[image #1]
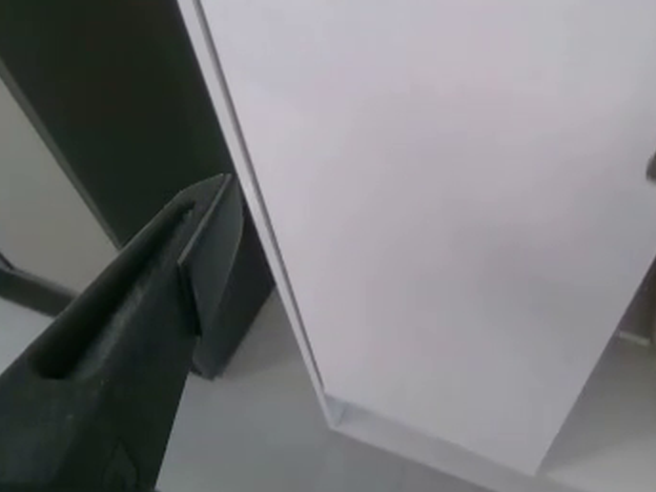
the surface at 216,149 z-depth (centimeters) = 80.4
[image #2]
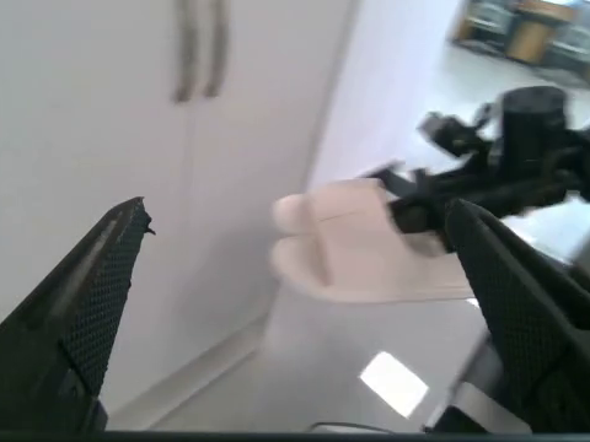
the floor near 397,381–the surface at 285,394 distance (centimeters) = 27.0
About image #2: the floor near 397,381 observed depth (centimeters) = 92.7
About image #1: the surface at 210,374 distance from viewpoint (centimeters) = 92.7
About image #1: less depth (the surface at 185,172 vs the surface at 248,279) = surface at 185,172
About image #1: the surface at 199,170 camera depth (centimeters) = 79.5
